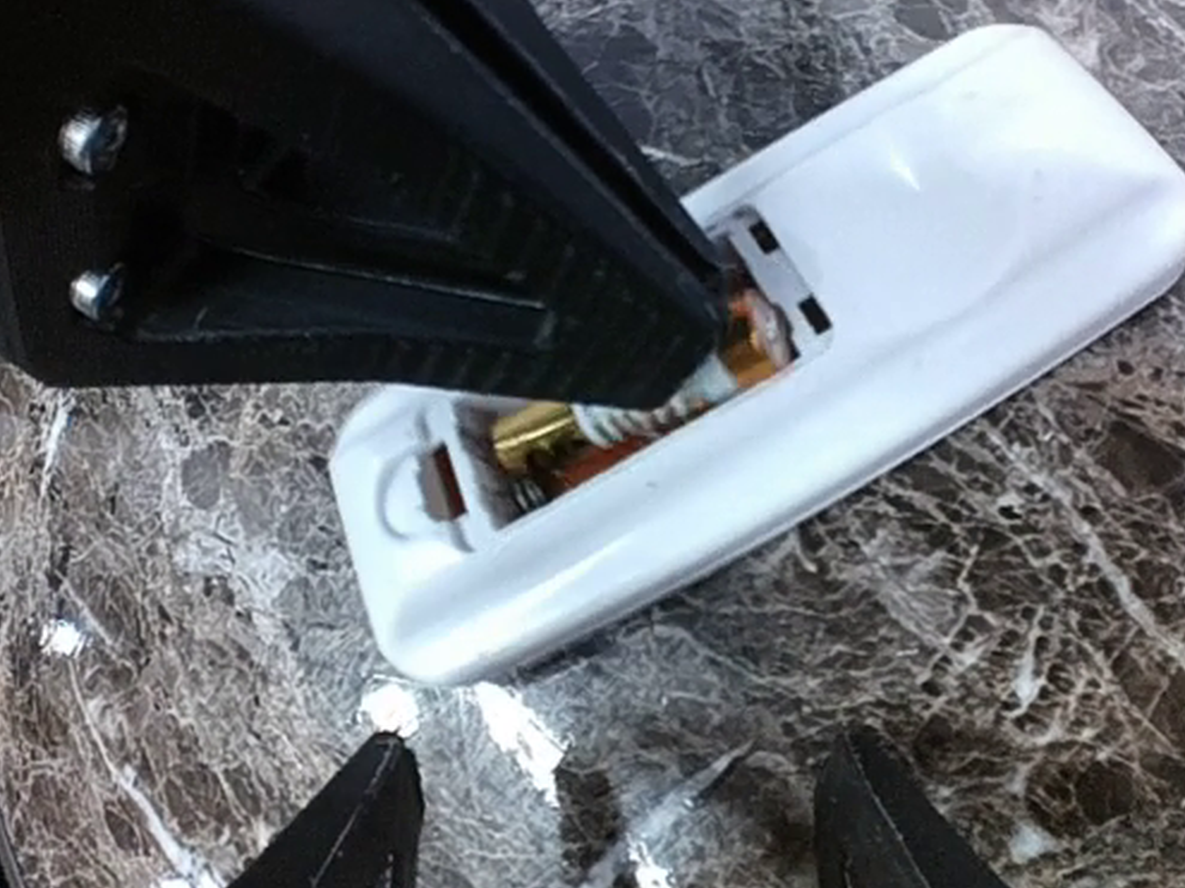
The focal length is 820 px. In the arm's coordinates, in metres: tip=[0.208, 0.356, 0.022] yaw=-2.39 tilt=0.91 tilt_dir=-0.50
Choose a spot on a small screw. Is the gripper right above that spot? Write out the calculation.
Small screw: at (92, 137)
Spot straight below the gripper: (661, 766)
Error right in the picture ≈ -0.016 m
Error up in the picture ≈ 0.050 m
Picture right, in the arm's axes = (cos(yaw), sin(yaw)) = (cos(-2.39), sin(-2.39)) = (-0.731, -0.683)
Picture up, in the arm's axes = (-sin(yaw), cos(yaw)) = (0.683, -0.731)
Move = error right · picture right + error up · picture up = -0.016 · (-0.731, -0.683) + 0.050 · (0.683, -0.731) = (0.046, -0.026) m
New position = tip + move = (0.208, 0.356) + (0.046, -0.026) = (0.254, 0.330) m
Length of the move = √(0.046² + (-0.026)²) = 0.053 m
Lined up (within 0.02 m)? 0.053 ≥ 0.02, so no
